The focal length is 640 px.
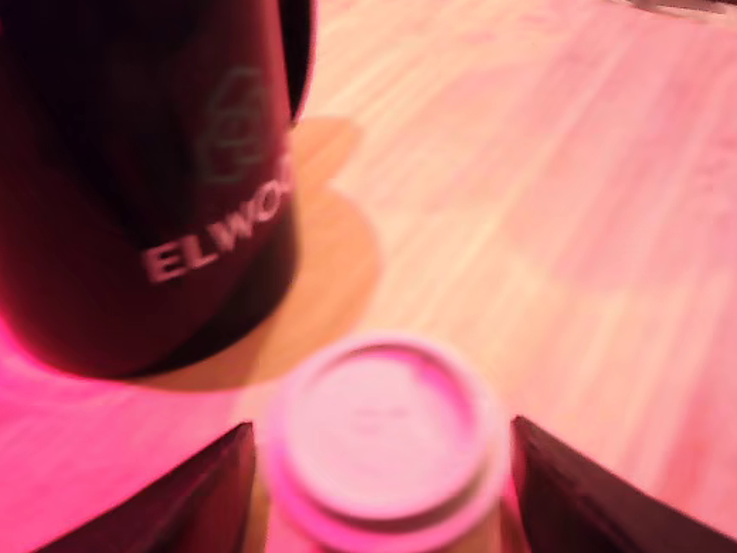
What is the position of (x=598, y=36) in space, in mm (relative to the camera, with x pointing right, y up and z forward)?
(93, 97, 266)

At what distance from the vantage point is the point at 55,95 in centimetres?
9.9

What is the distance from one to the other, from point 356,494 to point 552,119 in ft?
0.573

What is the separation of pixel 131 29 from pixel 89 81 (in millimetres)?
10

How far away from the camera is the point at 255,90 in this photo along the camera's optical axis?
0.124 meters

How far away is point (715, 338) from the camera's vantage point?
0.514 ft

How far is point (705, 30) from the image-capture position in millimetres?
268

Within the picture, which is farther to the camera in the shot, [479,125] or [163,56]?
[479,125]

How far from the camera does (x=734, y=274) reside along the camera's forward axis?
0.563ft

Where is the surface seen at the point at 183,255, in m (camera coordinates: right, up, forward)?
(-0.038, 0.004, 0.130)

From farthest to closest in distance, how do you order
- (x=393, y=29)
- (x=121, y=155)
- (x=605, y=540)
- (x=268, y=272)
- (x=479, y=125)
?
(x=393, y=29) > (x=479, y=125) > (x=268, y=272) > (x=121, y=155) > (x=605, y=540)

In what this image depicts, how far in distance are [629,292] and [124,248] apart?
4.85 inches

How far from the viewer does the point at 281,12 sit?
186 millimetres

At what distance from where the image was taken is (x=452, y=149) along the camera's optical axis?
212 mm

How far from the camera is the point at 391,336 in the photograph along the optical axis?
0.102 m

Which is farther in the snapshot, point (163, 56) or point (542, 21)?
point (542, 21)

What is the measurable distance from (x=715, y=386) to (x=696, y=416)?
1.0cm
